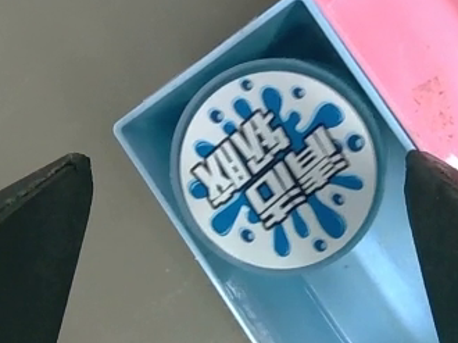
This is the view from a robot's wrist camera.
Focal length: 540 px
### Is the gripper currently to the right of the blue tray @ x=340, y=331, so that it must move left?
nope

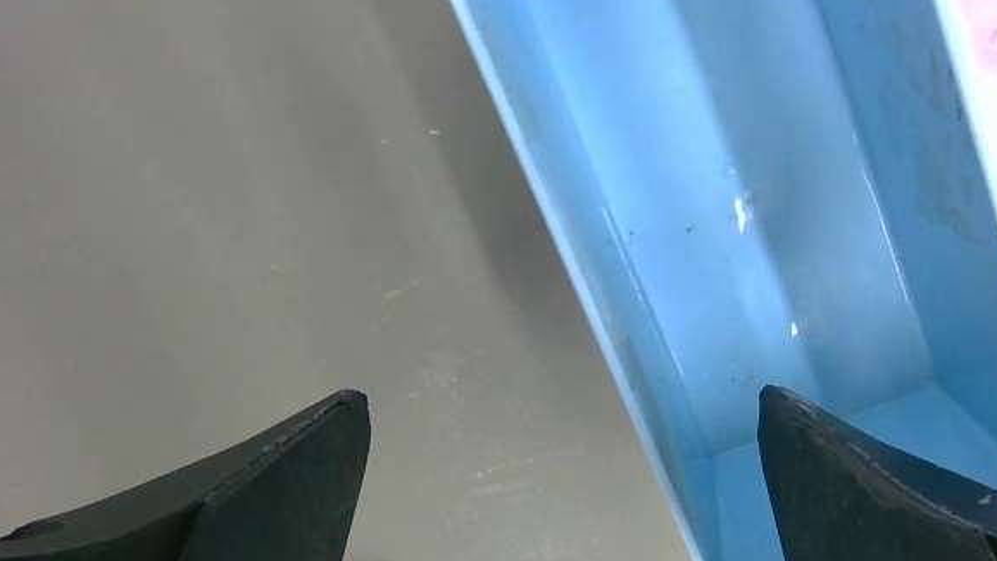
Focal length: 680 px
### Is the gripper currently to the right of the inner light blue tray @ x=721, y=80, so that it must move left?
nope

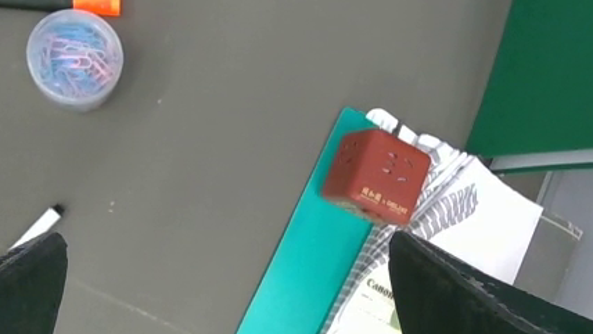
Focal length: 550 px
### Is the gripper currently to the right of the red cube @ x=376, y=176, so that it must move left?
nope

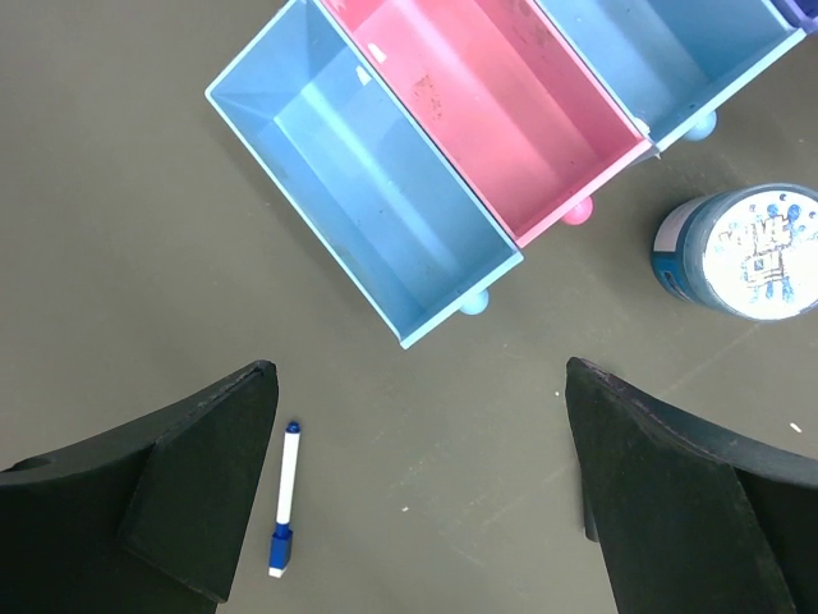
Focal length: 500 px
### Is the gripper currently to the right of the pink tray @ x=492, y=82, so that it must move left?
nope

